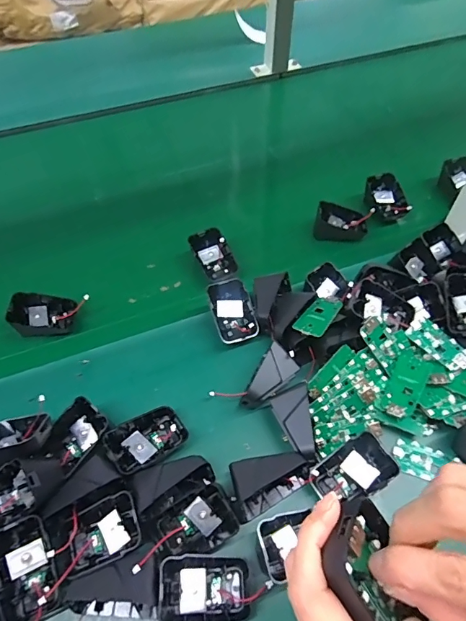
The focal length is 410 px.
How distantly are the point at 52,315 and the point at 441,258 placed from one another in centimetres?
48.0

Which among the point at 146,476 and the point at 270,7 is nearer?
the point at 146,476

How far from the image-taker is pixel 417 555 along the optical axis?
171mm

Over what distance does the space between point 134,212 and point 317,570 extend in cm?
59.8

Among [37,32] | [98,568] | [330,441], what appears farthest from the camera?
[37,32]

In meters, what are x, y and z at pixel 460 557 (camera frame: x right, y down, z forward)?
(0.089, 0.097, 0.163)

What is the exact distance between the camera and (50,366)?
44.6cm

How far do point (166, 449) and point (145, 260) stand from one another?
1.241ft

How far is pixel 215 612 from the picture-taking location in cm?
31.2

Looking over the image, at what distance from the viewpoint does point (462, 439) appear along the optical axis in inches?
15.10

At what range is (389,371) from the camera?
419mm

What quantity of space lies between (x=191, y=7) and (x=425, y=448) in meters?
1.764

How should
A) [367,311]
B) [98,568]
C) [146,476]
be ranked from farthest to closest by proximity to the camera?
[367,311]
[146,476]
[98,568]

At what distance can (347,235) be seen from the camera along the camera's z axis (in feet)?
1.818

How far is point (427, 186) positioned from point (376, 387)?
0.380 metres

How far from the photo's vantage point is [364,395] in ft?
1.318

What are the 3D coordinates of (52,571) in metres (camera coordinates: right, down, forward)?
(-0.143, 0.207, 0.328)

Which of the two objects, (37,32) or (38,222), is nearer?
(38,222)

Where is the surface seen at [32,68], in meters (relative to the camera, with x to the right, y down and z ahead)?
(-0.434, -0.526, 0.899)

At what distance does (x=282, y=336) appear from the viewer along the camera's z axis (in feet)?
1.409

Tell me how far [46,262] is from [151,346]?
25.1 cm

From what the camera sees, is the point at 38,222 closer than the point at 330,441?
No

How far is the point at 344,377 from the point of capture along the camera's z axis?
41.0cm
